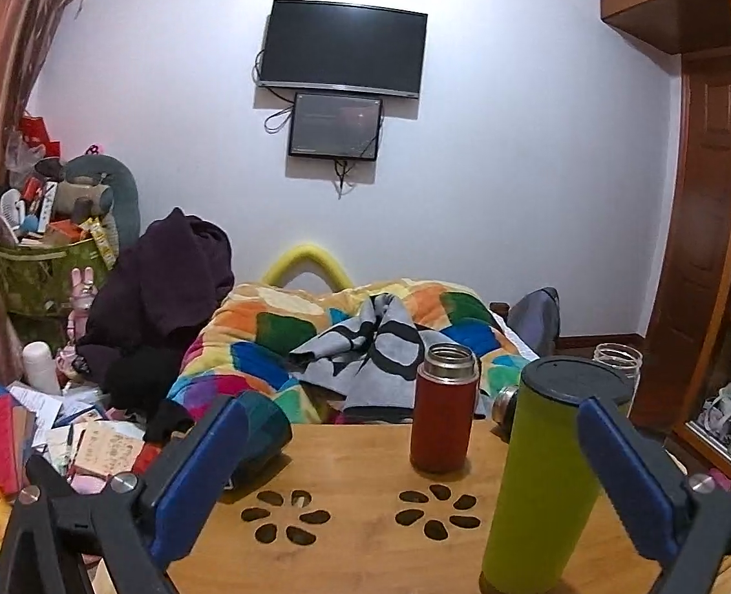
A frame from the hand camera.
**Question:** From where the camera is, is the wooden table near (349, 592) the more distant one compared to point (421, 137)?
**Answer:** No

**Question:** Point (364, 388) to point (421, 137), how far? A rough figure will do.
**Answer:** About 1.5 m

**Question:** Find the depth of point (359, 271). A rough figure will do.
**Answer:** About 2.0 m

**Question:** Which one is more in the foreground, point (539, 165) or point (81, 221)?
**Answer:** Point (81, 221)

**Question:** Work out how far point (630, 44) is from the camera's viewpoint. A rough figure will do.
**Answer:** About 1.7 m

